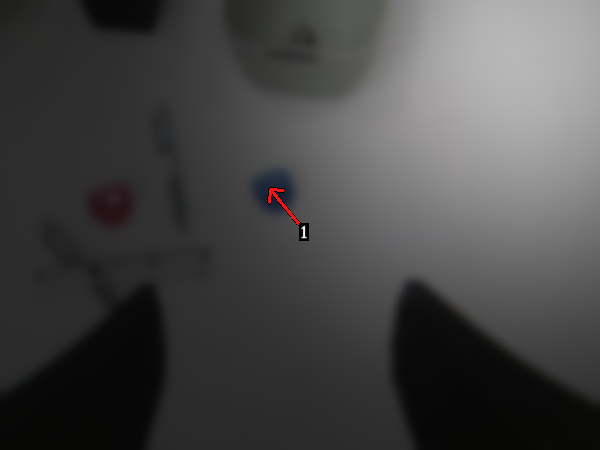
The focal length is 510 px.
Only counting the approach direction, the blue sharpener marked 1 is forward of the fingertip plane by 34.2cm.
